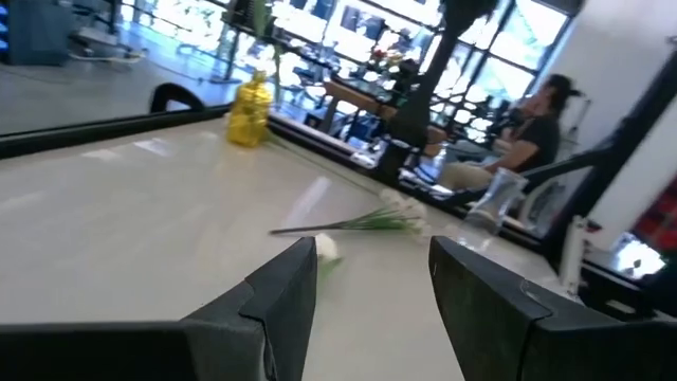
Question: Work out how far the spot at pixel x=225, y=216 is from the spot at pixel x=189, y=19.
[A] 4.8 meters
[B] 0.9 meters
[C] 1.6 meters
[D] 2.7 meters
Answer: A

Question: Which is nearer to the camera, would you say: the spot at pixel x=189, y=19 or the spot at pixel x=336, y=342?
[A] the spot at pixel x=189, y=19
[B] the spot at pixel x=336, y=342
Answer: B

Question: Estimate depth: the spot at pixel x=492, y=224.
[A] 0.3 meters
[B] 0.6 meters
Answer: B

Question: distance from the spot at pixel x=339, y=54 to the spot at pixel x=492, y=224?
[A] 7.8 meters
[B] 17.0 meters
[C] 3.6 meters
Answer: C

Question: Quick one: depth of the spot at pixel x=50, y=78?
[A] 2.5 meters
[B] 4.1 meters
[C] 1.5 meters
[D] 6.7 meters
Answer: A

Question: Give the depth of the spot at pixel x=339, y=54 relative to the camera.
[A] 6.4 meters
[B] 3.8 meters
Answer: B

